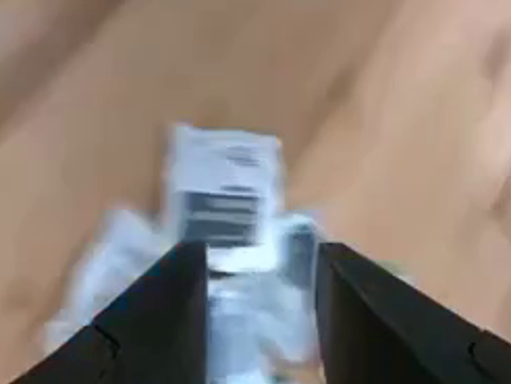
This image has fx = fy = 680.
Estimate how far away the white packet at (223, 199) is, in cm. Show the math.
Actual size: about 5.2 cm
Edge pixels: (219, 270), (228, 131)
Apparent size = sqrt((228 - 219)^2 + (270 - 131)^2) = 139 px
Depth = focal length * actual size / apparent size = 680 * 5.2 / 139 = 25.4 cm
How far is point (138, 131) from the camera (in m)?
0.236
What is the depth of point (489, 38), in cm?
36.9
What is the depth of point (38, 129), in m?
0.214
